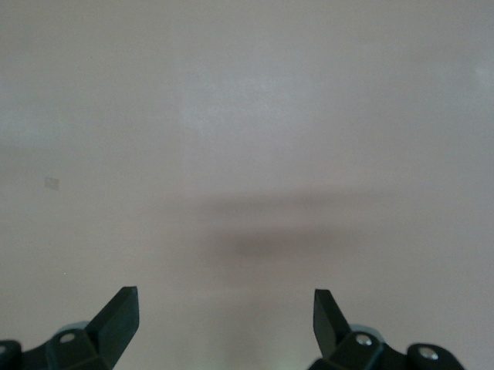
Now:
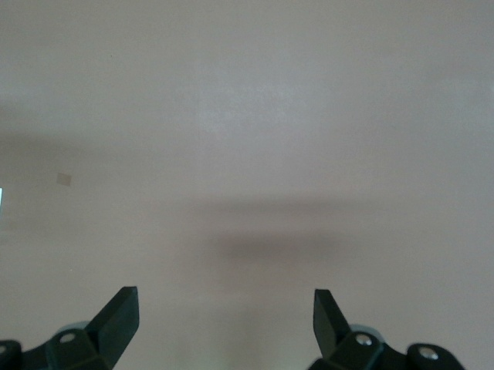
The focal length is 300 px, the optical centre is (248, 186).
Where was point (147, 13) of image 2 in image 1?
[124, 11]
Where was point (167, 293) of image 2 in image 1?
[161, 291]
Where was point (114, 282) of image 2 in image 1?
[109, 283]
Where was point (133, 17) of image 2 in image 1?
[110, 16]
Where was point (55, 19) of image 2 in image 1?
[32, 22]
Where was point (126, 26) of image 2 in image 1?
[103, 26]
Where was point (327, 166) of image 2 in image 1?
[314, 157]
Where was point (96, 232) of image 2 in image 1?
[87, 234]
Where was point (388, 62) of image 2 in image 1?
[370, 48]
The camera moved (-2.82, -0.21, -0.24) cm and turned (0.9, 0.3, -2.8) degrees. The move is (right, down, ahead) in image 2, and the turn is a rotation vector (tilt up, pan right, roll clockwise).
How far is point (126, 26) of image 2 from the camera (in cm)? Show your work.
Same point in image 1: (103, 26)
Lens distortion: small
Corrected for the turn = (103, 26) rotated by (-0.9, -0.3, 2.8) degrees = (110, 25)
Disparity in x = 110 − 126 = -16 px
Pixels from centre = 110 − 248 = -138 px
Depth = (focal length × move right − pixels from centre × move ahead) ÷ disparity = (300 × (-2.82) − (-138) × (-0.24)) ÷ (-16) = (-846 − 33.12) ÷ (-16) = -879.12 ÷ (-16) = 54.9 cm
